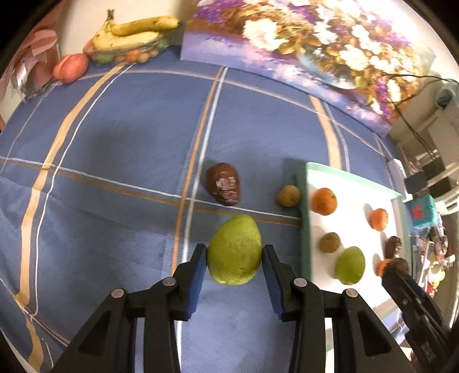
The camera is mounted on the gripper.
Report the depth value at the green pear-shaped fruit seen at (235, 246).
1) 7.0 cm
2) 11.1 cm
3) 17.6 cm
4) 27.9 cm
2)

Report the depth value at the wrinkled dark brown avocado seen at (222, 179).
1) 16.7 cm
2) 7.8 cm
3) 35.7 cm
1)

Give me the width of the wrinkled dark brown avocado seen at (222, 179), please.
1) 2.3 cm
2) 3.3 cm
2)

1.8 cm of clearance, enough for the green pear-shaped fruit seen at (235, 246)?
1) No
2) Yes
1)

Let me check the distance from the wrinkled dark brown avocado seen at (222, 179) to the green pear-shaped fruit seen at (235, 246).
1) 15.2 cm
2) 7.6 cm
2)

